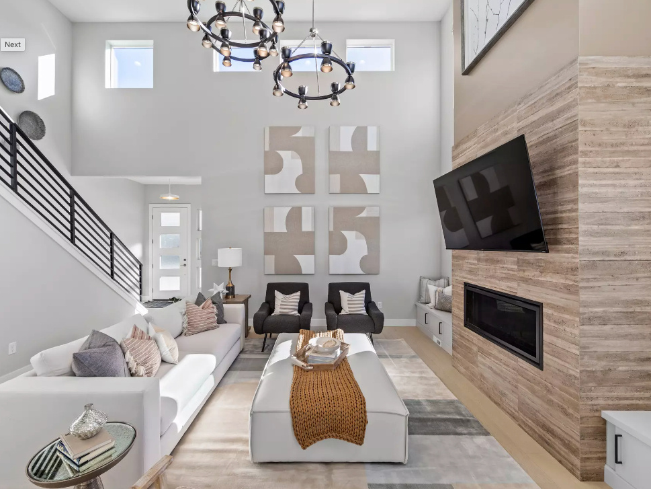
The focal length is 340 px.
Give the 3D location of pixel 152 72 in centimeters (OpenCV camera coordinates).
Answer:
(-263, -260, 502)

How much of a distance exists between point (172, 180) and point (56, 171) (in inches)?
86.9

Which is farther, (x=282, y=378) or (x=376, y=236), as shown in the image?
(x=376, y=236)

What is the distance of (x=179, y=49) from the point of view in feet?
16.4

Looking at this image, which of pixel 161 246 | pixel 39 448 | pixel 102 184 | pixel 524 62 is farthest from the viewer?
pixel 161 246

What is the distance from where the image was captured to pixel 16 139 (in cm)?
350

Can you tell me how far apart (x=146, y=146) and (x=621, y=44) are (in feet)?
17.5

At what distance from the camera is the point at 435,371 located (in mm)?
3495

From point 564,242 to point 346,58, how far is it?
4.35m

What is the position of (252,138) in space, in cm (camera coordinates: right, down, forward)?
(-111, -160, 507)

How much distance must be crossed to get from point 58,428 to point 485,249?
9.72ft

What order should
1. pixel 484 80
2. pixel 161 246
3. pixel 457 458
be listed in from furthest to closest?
pixel 161 246 → pixel 484 80 → pixel 457 458

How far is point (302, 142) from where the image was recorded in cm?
507

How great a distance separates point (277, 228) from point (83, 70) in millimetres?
3782

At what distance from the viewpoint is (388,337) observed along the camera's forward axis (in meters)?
4.63

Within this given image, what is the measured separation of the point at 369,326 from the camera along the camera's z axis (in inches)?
163

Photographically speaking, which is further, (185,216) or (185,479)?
(185,216)

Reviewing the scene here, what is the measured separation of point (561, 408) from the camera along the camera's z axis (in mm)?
2073

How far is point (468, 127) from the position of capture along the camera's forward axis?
11.0ft

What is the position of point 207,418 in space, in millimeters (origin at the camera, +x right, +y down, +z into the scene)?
(-886, 1301, 2490)

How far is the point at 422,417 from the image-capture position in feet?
8.45

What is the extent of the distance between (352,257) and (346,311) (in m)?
0.95
